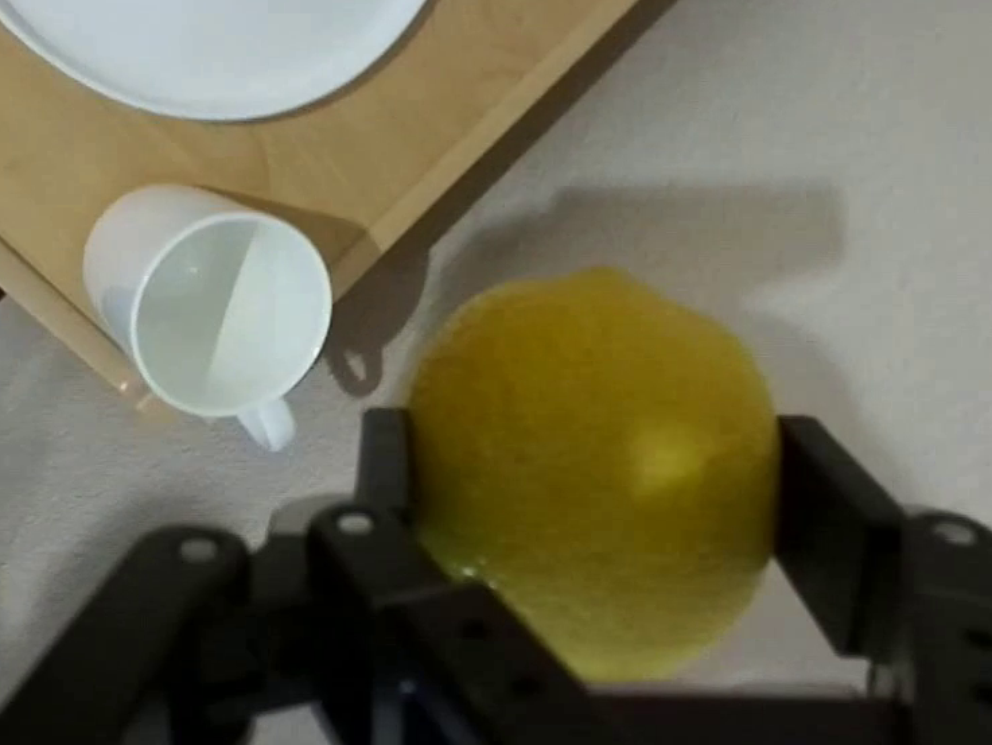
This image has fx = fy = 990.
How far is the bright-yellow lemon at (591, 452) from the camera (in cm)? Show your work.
Actual span ≈ 6.3 cm
Edge pixels: (442, 331), (756, 587)
Span in pixels = sqrt((756 - 442)^2 + (587 - 331)^2) = 405 px
Depth = focal length * actual span / span in pixels = 990 * 6.3 / 405 = 15.4 cm
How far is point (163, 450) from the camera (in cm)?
73.5
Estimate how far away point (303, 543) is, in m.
0.123
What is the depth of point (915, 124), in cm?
57.6
